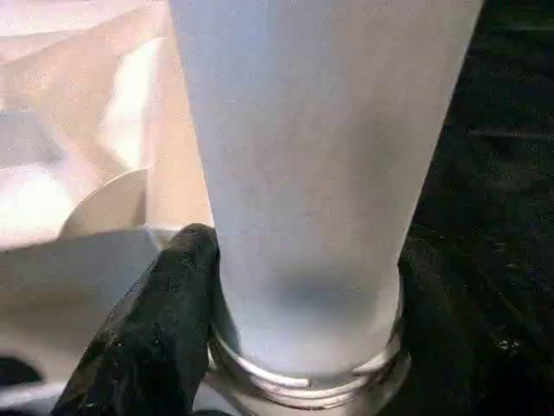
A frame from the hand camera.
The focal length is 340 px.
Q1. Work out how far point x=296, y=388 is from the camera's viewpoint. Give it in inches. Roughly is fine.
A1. About 3 in

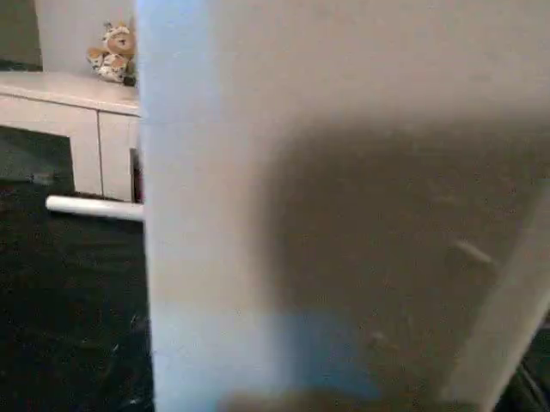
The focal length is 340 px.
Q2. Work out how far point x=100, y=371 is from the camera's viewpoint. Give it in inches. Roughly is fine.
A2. About 13 in

